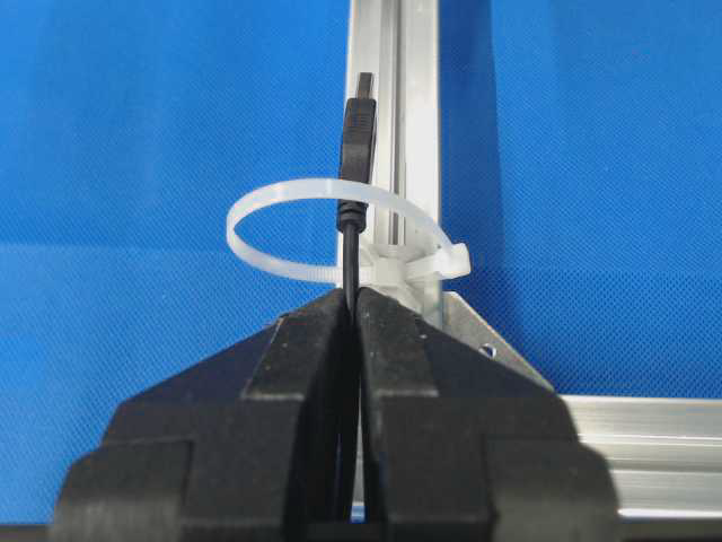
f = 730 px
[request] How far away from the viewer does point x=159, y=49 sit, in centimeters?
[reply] approx. 28.1 centimeters
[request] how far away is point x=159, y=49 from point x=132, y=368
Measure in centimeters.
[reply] approx. 12.9 centimeters
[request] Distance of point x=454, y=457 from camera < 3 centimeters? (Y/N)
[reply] N
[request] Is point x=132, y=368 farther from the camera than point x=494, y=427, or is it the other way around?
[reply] point x=132, y=368
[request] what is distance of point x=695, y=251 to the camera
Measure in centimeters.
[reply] approx. 23.6 centimeters
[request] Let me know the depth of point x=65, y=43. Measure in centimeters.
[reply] approx. 28.4 centimeters
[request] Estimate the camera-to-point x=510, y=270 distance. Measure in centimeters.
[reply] approx. 23.5 centimeters
